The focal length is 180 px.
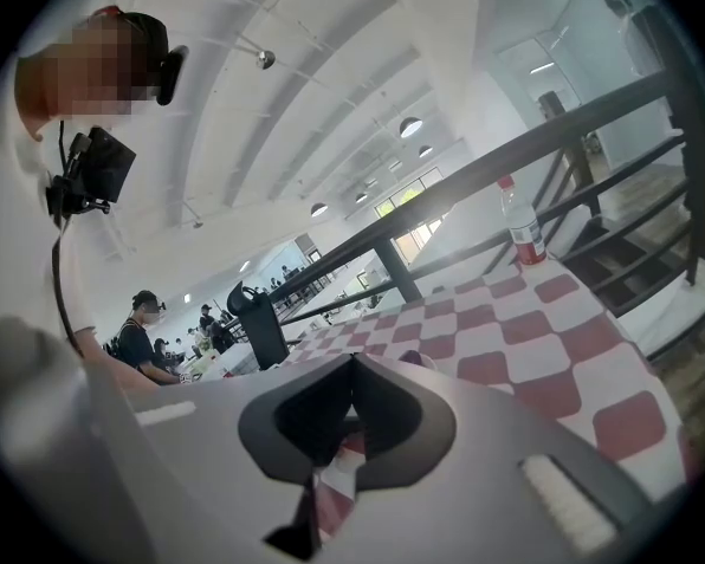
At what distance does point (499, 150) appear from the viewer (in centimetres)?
33.2

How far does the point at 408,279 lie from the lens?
65.2cm

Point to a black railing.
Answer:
(532, 149)

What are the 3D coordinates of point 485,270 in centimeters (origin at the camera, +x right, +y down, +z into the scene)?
(143.3, -11.2, 166.2)

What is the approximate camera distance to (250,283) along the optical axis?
5052 millimetres

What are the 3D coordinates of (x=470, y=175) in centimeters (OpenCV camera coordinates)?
(33.7, -30.0, 40.5)

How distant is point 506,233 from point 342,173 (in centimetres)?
632.5

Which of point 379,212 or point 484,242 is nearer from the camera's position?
point 484,242

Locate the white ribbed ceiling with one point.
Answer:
(330, 78)

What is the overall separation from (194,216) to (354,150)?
471.1 cm

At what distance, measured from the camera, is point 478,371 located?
265mm

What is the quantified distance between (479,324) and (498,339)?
0.066 metres

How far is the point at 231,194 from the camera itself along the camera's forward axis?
387.1 centimetres

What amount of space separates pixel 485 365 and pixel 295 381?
13.55 inches

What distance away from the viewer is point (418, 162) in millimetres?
5114

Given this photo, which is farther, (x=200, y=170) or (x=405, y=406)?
(x=200, y=170)

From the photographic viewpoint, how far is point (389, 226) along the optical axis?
58.8 cm

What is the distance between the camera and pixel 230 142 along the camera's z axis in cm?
249.8
